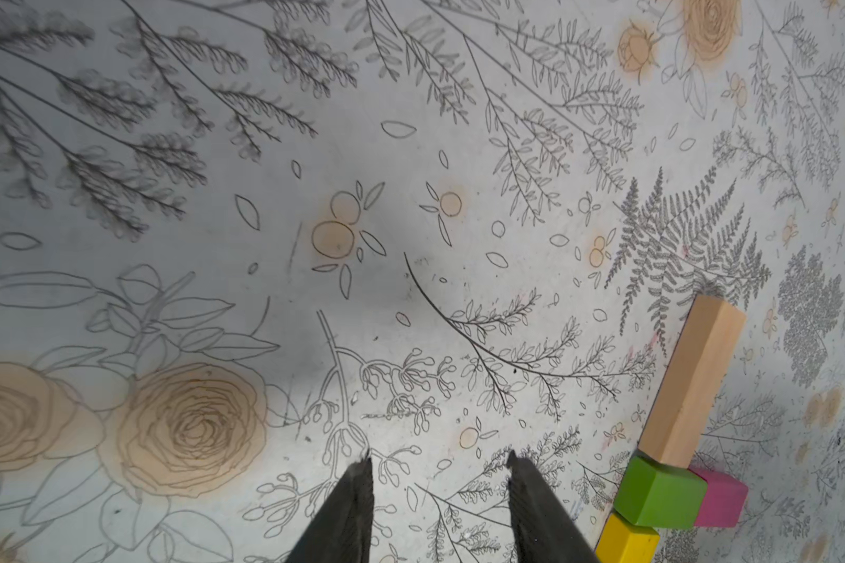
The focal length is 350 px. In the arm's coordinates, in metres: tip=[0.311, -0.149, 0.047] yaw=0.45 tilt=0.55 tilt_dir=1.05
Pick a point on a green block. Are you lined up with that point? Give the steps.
Green block: at (661, 491)
Spot straight below the gripper: (389, 409)
Offset right in the image ≈ 0.146 m
Offset up in the image ≈ -0.075 m
Image right, in the arm's axes = (cos(yaw), sin(yaw)) = (cos(0.45), sin(0.45)) = (0.900, 0.435)
Image up, in the arm's axes = (-sin(yaw), cos(yaw)) = (-0.435, 0.900)
Move = offset right · image right + offset up · image up = 0.146 · (0.900, 0.435) + (-0.075) · (-0.435, 0.900) = (0.164, -0.004) m
Target = tip + move = (0.311, -0.149) + (0.164, -0.004) = (0.475, -0.153) m
Length of the move = √(0.164² + (-0.004)²) = 0.164 m
Lined up (within 0.02 m)? 0.164 ≥ 0.02, so no
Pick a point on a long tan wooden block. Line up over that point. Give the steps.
Long tan wooden block: at (710, 334)
Spot straight below the gripper: (389, 409)
Offset right in the image ≈ 0.171 m
Offset up in the image ≈ 0.004 m
Image right, in the arm's axes = (cos(yaw), sin(yaw)) = (cos(0.45), sin(0.45)) = (0.900, 0.435)
Image up, in the arm's axes = (-sin(yaw), cos(yaw)) = (-0.435, 0.900)
Move = offset right · image right + offset up · image up = 0.171 · (0.900, 0.435) + 0.004 · (-0.435, 0.900) = (0.152, 0.078) m
Target = tip + move = (0.311, -0.149) + (0.152, 0.078) = (0.463, -0.071) m
Length of the move = √(0.152² + 0.078²) = 0.171 m
Lined up before moving (within 0.02 m)? 0.171 ≥ 0.02, so no
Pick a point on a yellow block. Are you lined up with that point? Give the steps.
Yellow block: at (626, 546)
Spot straight below the gripper: (389, 409)
Offset right in the image ≈ 0.126 m
Offset up in the image ≈ -0.102 m
Image right, in the arm's axes = (cos(yaw), sin(yaw)) = (cos(0.45), sin(0.45)) = (0.900, 0.435)
Image up, in the arm's axes = (-sin(yaw), cos(yaw)) = (-0.435, 0.900)
Move = offset right · image right + offset up · image up = 0.126 · (0.900, 0.435) + (-0.102) · (-0.435, 0.900) = (0.158, -0.037) m
Target = tip + move = (0.311, -0.149) + (0.158, -0.037) = (0.469, -0.186) m
Length of the move = √(0.158² + (-0.037)²) = 0.162 m
Lined up (within 0.02 m)? 0.162 ≥ 0.02, so no
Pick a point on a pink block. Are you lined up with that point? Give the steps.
Pink block: at (721, 509)
Spot straight below the gripper: (389, 409)
Offset right in the image ≈ 0.217 m
Offset up in the image ≈ -0.115 m
Image right, in the arm's axes = (cos(yaw), sin(yaw)) = (cos(0.45), sin(0.45)) = (0.900, 0.435)
Image up, in the arm's axes = (-sin(yaw), cos(yaw)) = (-0.435, 0.900)
Move = offset right · image right + offset up · image up = 0.217 · (0.900, 0.435) + (-0.115) · (-0.435, 0.900) = (0.245, -0.009) m
Target = tip + move = (0.311, -0.149) + (0.245, -0.009) = (0.556, -0.158) m
Length of the move = √(0.245² + (-0.009)²) = 0.245 m
Lined up (within 0.02 m)? 0.245 ≥ 0.02, so no
